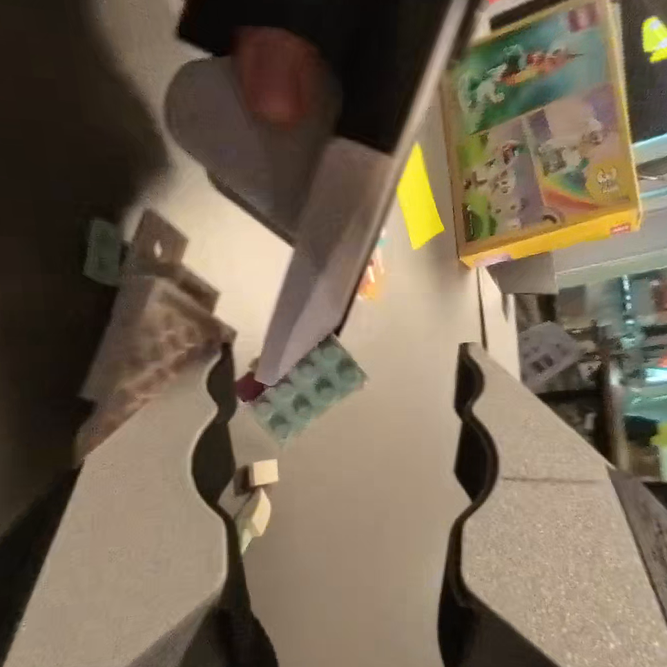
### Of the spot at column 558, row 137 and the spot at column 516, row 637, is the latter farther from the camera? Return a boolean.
False

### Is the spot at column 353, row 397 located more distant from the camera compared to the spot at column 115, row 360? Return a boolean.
True

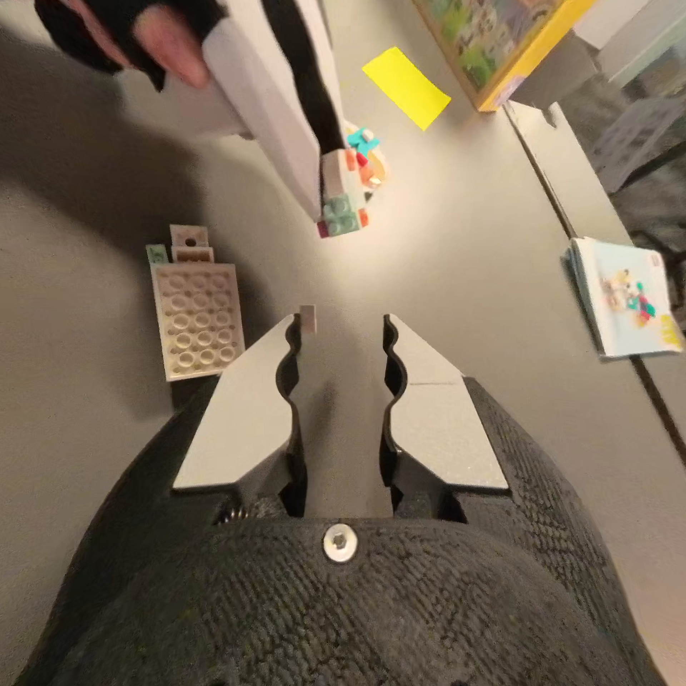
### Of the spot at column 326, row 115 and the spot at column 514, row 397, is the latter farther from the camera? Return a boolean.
True

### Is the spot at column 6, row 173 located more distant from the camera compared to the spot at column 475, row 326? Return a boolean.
False

